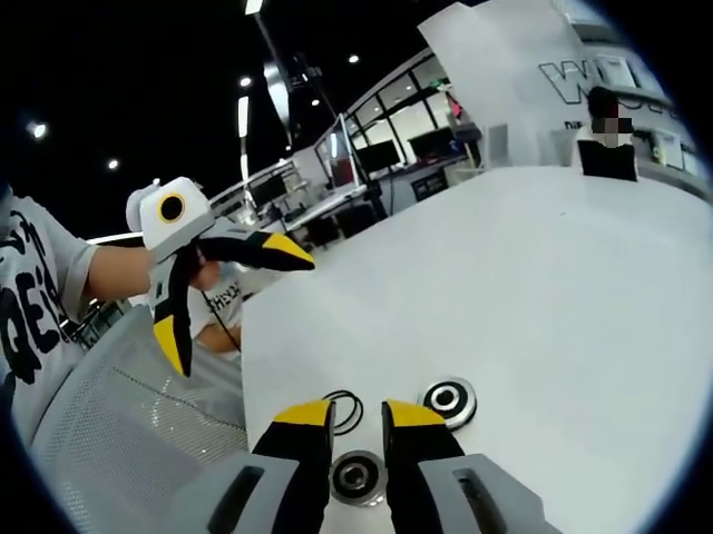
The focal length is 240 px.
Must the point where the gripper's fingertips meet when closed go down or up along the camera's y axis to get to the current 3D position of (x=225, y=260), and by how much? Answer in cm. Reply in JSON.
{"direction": "up", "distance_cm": 8.5}

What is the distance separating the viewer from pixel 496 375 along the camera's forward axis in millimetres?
156

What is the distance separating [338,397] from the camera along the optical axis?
202mm

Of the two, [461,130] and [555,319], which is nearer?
[555,319]

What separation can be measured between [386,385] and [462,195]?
625 millimetres

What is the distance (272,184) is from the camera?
292.2cm

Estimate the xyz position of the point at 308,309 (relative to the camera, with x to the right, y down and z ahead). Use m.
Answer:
(-0.083, 0.042, 0.378)

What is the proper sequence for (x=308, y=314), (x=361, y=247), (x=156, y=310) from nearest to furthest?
(x=156, y=310) → (x=308, y=314) → (x=361, y=247)

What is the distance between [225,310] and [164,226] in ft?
2.404

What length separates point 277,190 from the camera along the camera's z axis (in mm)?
2971

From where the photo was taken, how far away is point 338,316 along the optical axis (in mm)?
324

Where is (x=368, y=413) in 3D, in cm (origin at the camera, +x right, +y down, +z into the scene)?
(0.8, 10.7, 17.6)

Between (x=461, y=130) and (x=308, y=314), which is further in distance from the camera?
(x=461, y=130)

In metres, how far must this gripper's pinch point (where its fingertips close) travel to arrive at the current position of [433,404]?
0.053

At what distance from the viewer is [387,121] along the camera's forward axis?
3286mm

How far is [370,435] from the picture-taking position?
0.514 ft

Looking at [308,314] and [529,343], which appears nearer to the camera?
[529,343]

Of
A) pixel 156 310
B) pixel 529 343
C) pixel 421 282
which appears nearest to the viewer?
pixel 156 310

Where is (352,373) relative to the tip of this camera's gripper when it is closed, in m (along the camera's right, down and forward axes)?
(-0.010, 0.027, 0.099)

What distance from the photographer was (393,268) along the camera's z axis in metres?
0.383

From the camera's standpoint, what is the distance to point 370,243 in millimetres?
545

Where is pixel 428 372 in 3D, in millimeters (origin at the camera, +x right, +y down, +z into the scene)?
(61, 77, 190)

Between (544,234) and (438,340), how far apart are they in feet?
0.865

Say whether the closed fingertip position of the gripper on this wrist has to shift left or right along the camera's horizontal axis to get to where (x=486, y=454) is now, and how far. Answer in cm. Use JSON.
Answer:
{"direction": "right", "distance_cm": 7.9}

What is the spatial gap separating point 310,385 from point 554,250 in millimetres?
356

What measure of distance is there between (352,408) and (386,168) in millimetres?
2645

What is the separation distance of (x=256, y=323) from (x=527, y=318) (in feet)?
1.388
